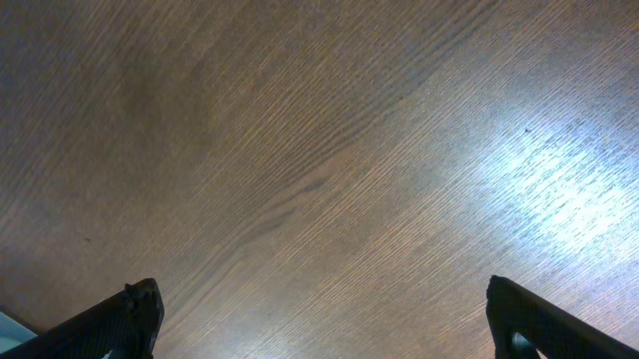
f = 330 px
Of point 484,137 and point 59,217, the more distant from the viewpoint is point 59,217.
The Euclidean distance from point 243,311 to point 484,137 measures 26 cm.
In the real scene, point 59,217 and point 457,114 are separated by 35 cm, point to point.
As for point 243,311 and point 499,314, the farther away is point 243,311.
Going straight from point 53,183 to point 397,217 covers 30 cm.
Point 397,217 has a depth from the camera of 27 cm.
